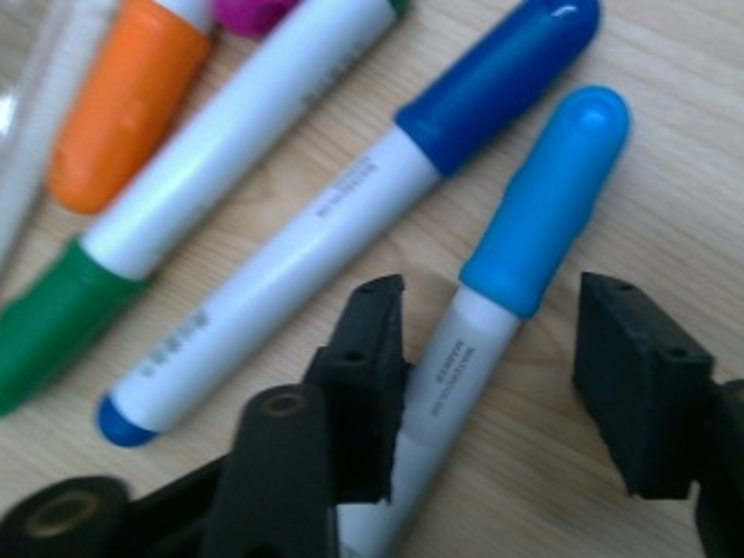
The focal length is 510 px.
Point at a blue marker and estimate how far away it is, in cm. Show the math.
Position in the image: (501, 75)
Edges: (325, 190), (370, 240)
Span in pixels = √((370 - 325)² + (240 - 190)²) = 67 px
Actual span ≈ 1.3 cm
Distance = focal length × actual span / span in pixels = 510 × 1.3 / 67 = 9.9 cm
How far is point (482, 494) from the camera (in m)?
0.111
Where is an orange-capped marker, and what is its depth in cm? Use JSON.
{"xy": [156, 49], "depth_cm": 10.6}
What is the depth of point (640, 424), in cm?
7.0
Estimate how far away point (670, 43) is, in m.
0.110
